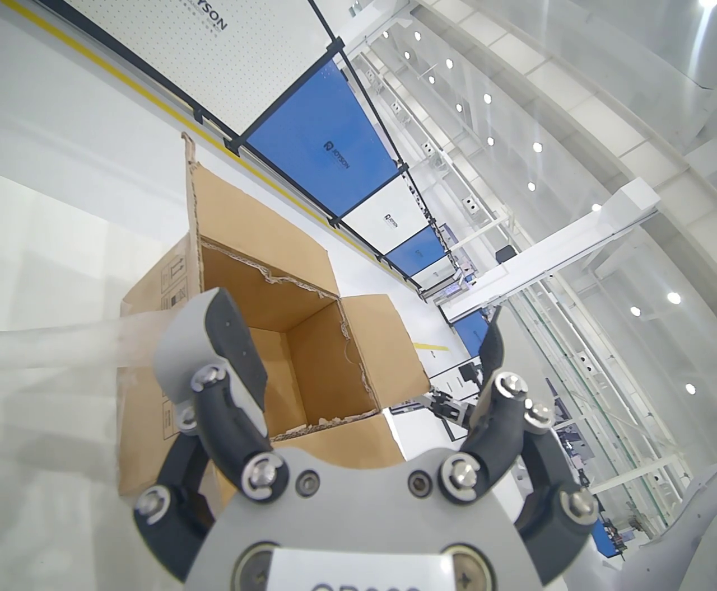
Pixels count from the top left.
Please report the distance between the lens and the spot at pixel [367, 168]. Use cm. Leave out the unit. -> 299.4
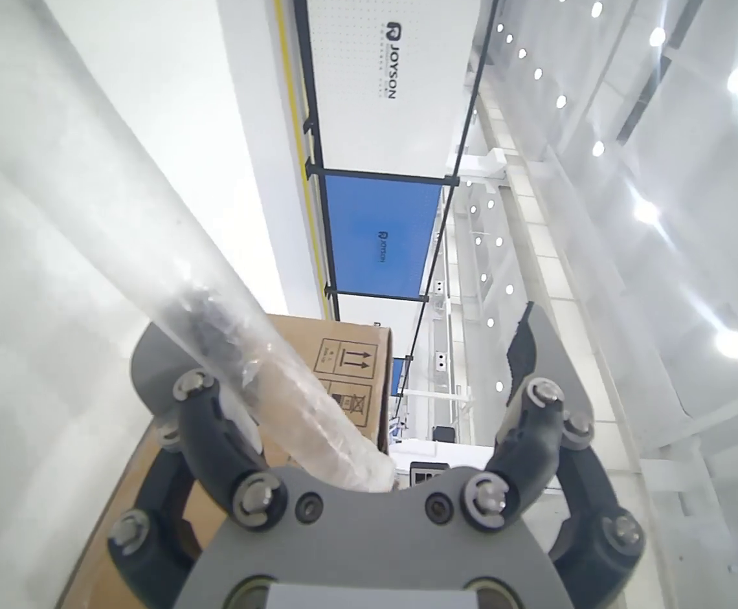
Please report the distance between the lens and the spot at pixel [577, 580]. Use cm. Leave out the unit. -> 5.7
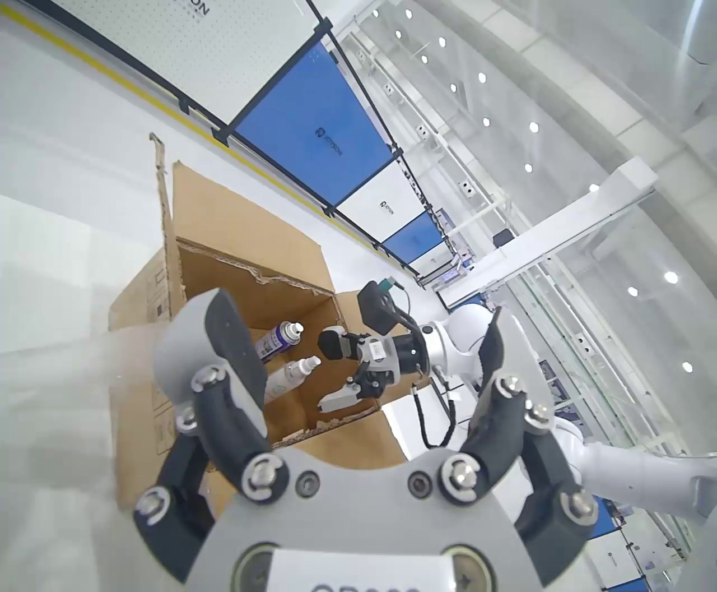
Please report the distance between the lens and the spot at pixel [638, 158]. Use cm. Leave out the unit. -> 365.9
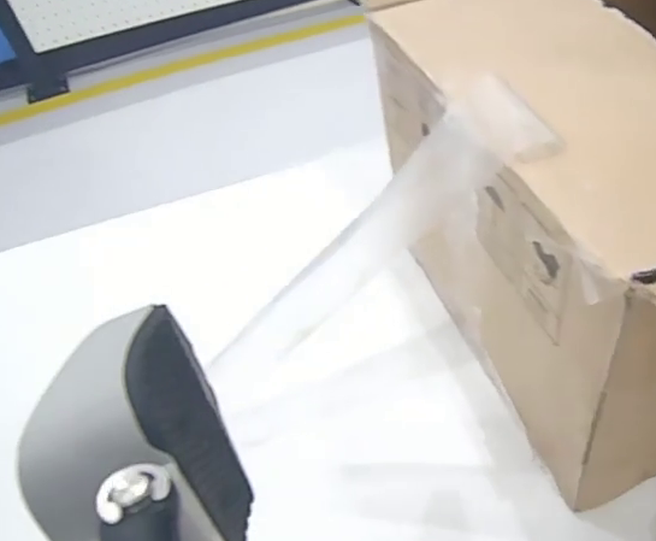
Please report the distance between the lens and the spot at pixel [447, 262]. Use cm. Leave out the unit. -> 34.0
